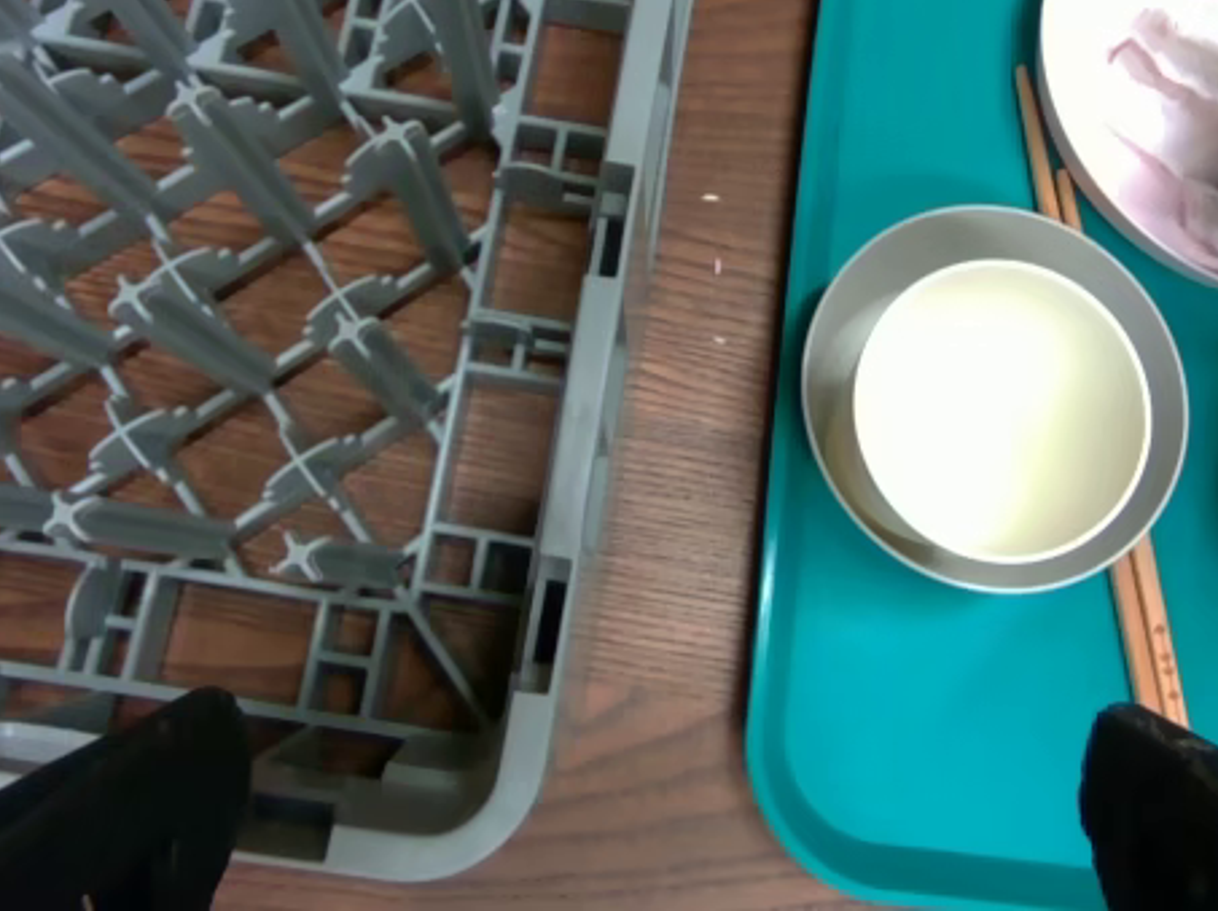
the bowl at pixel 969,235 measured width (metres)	0.120
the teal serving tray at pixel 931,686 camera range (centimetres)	29.3
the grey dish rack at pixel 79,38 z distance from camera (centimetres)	29.0
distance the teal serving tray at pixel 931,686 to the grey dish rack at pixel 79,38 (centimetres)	35.9
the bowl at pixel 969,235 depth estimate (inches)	10.9
